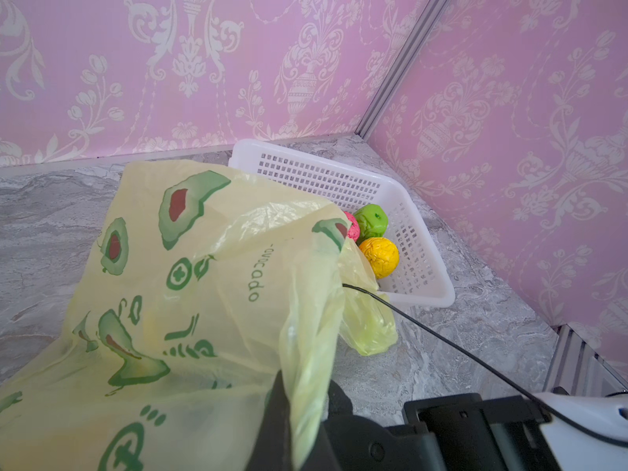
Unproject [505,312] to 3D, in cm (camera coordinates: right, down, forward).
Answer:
(42.2, 16.0, 62.8)

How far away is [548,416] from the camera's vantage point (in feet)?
0.555

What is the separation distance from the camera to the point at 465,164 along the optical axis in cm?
75.1

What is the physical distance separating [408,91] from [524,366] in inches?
27.30

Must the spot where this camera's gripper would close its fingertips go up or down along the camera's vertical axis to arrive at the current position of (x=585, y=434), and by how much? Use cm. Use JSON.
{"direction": "down", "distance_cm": 5.4}

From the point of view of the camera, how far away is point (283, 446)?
2.47 inches

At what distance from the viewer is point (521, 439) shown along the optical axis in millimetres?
168

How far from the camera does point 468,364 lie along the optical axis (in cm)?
49.5

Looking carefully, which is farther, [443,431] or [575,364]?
[575,364]

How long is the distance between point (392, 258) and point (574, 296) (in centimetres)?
52.2

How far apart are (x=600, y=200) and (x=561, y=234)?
91mm

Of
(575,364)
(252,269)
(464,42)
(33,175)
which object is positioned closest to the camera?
(252,269)

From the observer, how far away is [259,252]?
0.133 m

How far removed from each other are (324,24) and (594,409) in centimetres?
63.6

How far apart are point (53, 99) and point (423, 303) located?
1.951 feet

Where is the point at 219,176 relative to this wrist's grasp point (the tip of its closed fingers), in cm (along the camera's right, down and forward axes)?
(-5.1, -8.4, 6.8)

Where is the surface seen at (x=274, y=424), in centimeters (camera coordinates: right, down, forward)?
(-1.0, 4.5, 6.8)

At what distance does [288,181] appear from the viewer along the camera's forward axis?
1.648ft

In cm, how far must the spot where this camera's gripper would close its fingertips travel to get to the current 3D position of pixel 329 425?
5.8

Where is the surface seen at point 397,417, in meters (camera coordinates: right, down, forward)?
(0.114, 0.236, 0.383)

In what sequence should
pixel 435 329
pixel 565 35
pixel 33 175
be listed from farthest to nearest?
pixel 565 35 > pixel 435 329 > pixel 33 175

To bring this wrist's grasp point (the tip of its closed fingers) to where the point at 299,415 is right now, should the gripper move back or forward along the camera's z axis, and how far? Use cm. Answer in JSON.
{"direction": "back", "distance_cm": 2.4}

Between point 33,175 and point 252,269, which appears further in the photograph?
point 33,175

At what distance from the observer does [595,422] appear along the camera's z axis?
6.45 inches

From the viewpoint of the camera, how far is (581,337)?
2.245 feet

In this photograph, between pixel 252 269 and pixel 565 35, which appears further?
pixel 565 35

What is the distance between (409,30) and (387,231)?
0.531 m
